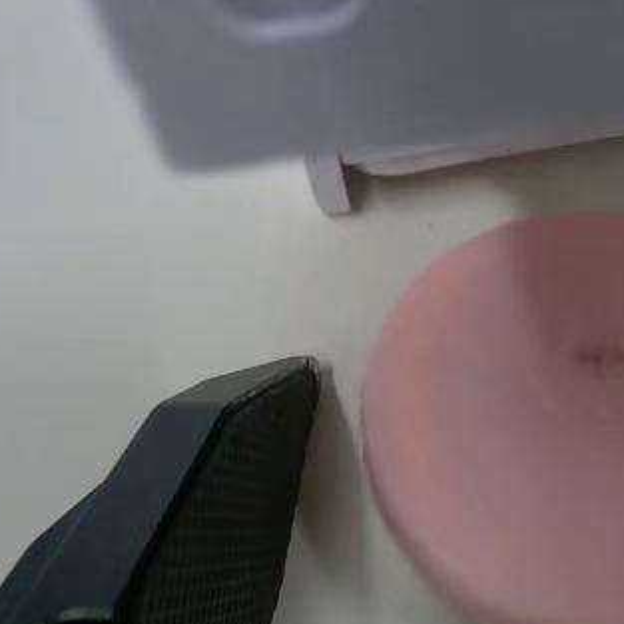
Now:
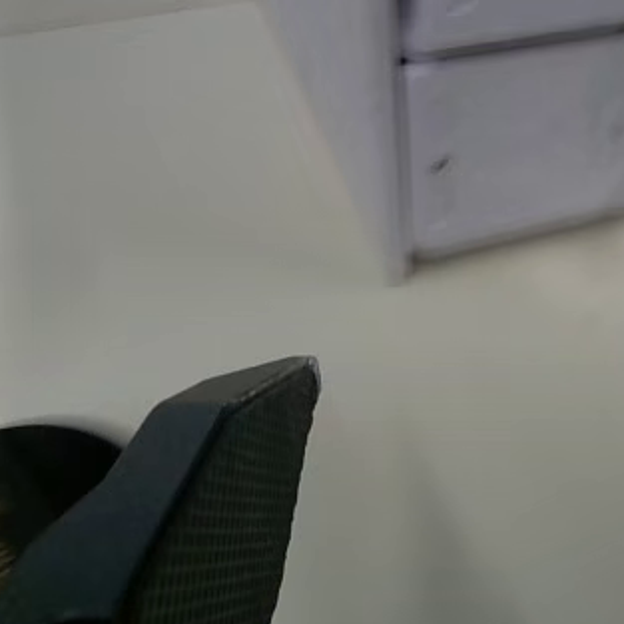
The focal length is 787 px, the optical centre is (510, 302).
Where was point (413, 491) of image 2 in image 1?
hidden
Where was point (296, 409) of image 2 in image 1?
on the gripper
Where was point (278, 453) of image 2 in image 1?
on the gripper
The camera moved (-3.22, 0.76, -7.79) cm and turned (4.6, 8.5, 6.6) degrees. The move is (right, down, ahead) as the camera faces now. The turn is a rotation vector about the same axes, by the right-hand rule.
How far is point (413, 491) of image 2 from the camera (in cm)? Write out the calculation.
Same point in image 1: hidden, so can't triangulate
Estimated depth ≈ 15.7 cm
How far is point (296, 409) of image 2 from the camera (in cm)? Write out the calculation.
Same point in image 1: it moves with the camera, so can't triangulate
Estimated depth ≈ 9.2 cm
